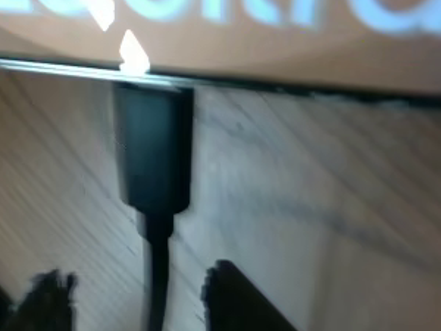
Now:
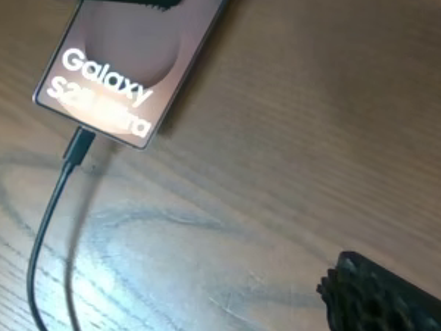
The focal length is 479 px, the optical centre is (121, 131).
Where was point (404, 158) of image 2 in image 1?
out of view
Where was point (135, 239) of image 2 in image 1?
[279, 240]
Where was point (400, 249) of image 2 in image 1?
out of view
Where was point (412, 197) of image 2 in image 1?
out of view
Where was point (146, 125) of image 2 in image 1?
moved
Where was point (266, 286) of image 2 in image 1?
out of view
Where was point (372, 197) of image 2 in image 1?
out of view
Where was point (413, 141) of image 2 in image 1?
out of view
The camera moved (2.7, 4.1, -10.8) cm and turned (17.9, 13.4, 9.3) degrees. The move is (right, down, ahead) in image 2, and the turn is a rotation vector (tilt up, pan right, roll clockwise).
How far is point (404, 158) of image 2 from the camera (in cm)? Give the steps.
In image 1: out of view, so can't triangulate
Estimated depth ≈ 28.4 cm
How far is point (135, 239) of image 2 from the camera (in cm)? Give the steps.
In image 1: (279, 240)
Lens distortion: small
Without the rotation = (279, 240) rotated by (-17.9, -13.4, -9.3) degrees = (202, 383)
Disparity in y = 383 - 239 = 144 px
Pixels from centre = 383 - 131 = 252 px
Depth = (focal length * move down - pixels from centre * move ahead) / disparity = (479 * 4.1 - 252 * (-10.8)) / 144 = (1963.9 - (-2721.6)) / 144 = 4685.5 / 144 = 32.5 cm
